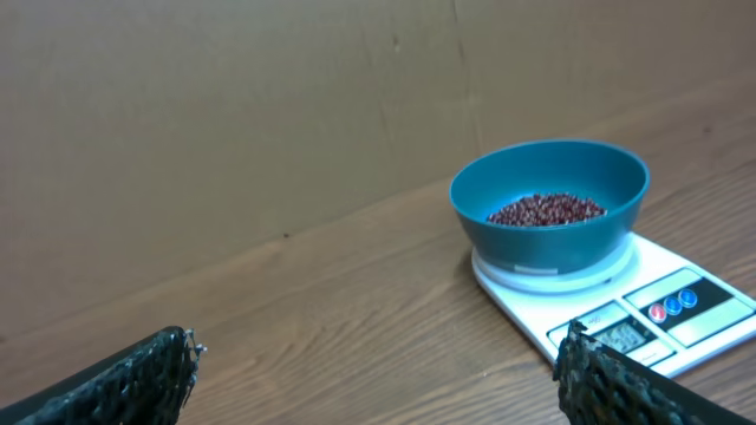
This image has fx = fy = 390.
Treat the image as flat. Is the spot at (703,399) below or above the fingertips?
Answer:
In the image, the spot at (703,399) is below the fingertips.
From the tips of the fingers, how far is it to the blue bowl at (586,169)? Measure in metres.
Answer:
About 0.373 m straight-line.
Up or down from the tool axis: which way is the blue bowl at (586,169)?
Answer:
You'd move down.
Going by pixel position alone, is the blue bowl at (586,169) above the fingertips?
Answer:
Yes.
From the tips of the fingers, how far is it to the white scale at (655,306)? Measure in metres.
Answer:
About 0.296 m straight-line.
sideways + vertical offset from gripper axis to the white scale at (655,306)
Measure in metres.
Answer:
It's 0.214 m right and 0.123 m down.
